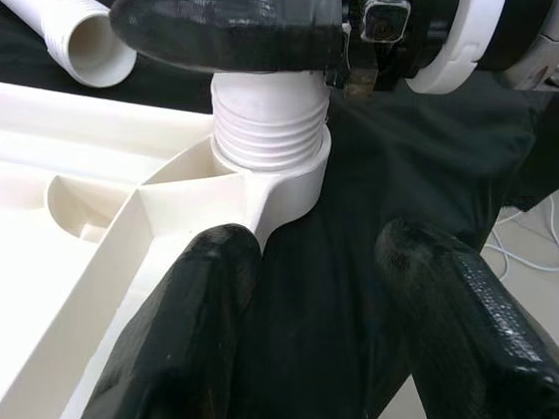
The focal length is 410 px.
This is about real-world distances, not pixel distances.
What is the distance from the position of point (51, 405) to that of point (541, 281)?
1.01m

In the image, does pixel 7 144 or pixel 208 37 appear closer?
pixel 208 37

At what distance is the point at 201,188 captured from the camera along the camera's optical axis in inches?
6.51

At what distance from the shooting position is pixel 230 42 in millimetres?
110

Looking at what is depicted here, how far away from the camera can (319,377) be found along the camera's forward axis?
0.14m

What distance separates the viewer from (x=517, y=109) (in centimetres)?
25.1

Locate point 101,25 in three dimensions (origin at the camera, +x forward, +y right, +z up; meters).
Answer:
(0.227, -0.100, 0.104)

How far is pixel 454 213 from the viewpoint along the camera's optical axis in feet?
0.64

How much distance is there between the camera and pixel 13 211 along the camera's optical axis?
6.64 inches

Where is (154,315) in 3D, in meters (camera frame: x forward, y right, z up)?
(0.064, -0.020, -0.016)

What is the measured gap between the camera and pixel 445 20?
0.369 ft

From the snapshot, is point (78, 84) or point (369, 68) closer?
point (369, 68)

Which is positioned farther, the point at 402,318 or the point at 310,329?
the point at 310,329

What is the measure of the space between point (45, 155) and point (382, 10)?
0.17 m

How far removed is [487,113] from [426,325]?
8.50 inches

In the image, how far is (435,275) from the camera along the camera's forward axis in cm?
7.3

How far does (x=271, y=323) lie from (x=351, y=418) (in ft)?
0.14

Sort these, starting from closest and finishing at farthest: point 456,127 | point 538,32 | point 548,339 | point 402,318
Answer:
point 548,339 < point 402,318 < point 538,32 < point 456,127

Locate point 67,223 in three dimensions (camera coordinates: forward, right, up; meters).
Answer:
(0.167, -0.087, -0.006)

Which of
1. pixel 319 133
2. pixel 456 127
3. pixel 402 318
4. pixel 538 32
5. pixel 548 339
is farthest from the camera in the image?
pixel 456 127

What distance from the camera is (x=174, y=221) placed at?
0.17 meters

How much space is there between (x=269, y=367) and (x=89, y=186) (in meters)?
0.10
